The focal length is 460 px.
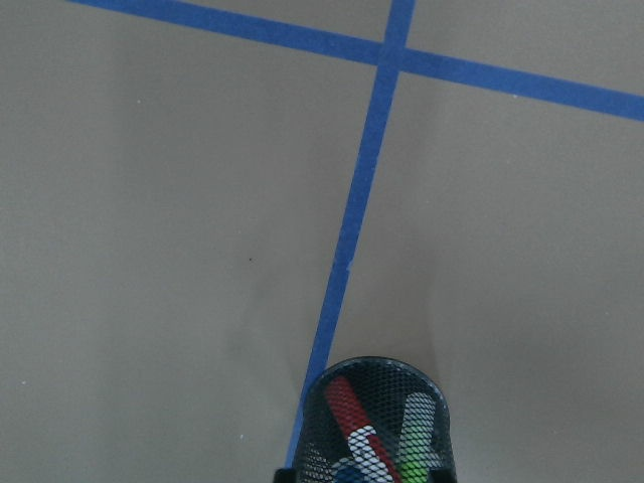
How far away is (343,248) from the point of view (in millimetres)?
241

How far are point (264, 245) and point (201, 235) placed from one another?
3.4 cm

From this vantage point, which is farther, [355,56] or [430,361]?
[430,361]

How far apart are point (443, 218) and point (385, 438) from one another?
109 millimetres

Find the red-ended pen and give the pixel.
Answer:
(349, 411)

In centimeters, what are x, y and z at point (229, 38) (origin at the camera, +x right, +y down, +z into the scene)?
(-4.3, -9.4, 21.7)

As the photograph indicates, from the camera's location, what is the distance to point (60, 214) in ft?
0.846

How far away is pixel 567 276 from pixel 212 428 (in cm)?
22.1

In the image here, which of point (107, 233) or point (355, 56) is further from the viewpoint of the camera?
point (107, 233)

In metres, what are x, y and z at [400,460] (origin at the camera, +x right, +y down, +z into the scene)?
(0.036, 0.101, 0.212)

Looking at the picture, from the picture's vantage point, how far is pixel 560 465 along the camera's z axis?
0.857 feet

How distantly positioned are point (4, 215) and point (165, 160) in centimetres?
10.6

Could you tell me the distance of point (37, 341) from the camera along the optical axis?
28.7cm

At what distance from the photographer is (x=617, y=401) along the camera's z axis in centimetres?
24.5

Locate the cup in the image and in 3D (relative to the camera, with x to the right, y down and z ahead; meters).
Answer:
(377,386), at (0.029, 0.077, 0.242)

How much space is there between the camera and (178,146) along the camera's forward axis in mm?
236

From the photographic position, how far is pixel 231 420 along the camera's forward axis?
28.4 centimetres

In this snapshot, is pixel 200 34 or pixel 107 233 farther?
pixel 107 233

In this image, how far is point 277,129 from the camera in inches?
8.94

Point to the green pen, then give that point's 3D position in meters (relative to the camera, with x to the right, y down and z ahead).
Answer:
(415,443), at (0.044, 0.097, 0.220)
